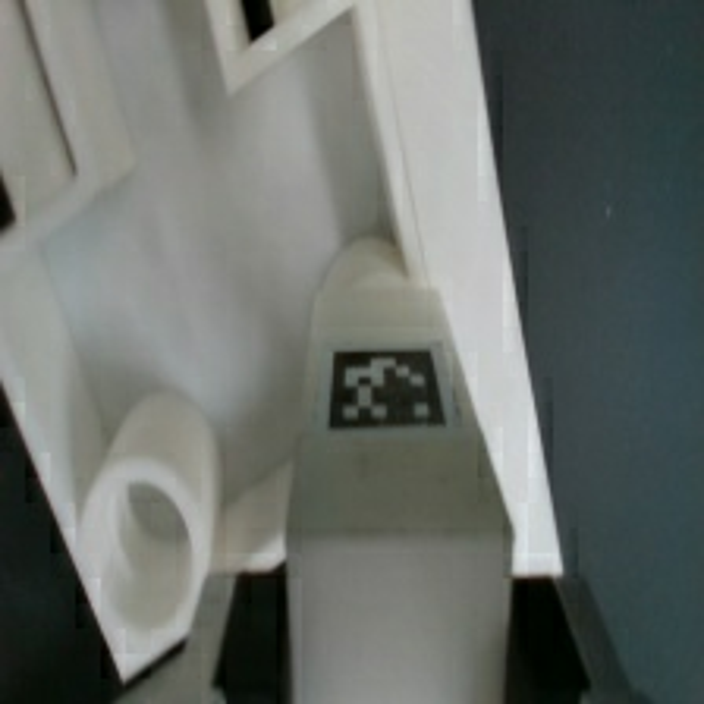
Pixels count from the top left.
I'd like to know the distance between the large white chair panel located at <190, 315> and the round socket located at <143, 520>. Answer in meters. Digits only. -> 0.038
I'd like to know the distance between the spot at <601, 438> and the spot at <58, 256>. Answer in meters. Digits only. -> 0.170
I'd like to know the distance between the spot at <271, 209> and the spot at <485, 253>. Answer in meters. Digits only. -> 0.058
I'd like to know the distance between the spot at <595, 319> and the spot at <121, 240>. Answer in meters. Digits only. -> 0.144
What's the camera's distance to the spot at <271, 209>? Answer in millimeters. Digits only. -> 137
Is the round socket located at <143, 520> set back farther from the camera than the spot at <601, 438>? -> no
